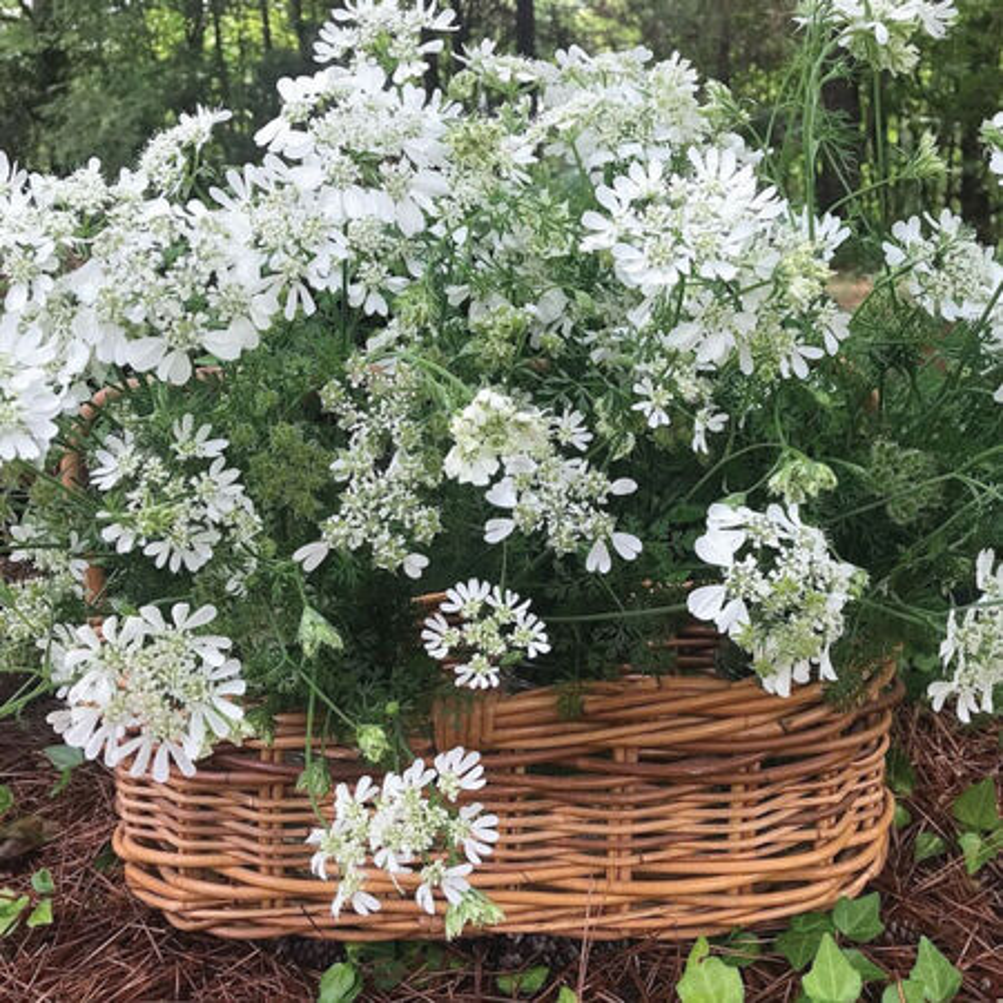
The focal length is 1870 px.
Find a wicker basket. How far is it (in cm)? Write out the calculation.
Position in the image: (562, 807)
Edges: (121, 854), (883, 781)
Size in the image = sqrt((883 - 121)**2 + (854 - 781)**2) = 765 px
Physical size ~ 41.5 cm
Distance = focal length * physical size / size in the image = 1870 * 41.5 / 765 = 101.4 cm
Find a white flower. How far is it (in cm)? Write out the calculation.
Position in the image: (148, 689)
Edges: (50, 716), (241, 680)
Size in the image = sqrt((241 - 50)**2 + (716 - 680)**2) = 194 px
Physical size ~ 9.3 cm
Distance = focal length * physical size / size in the image = 1870 * 9.3 / 194 = 89.6 cm
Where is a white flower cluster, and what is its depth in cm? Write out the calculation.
Position in the image: (380, 473)
Edges: (380, 368), (380, 567)
Size in the image = 567 - 368 = 199 px
Physical size ~ 9.8 cm
Distance = focal length * physical size / size in the image = 1870 * 9.8 / 199 = 92.1 cm
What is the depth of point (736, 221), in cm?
86.6
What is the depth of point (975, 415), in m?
1.024
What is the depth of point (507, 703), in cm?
97.8
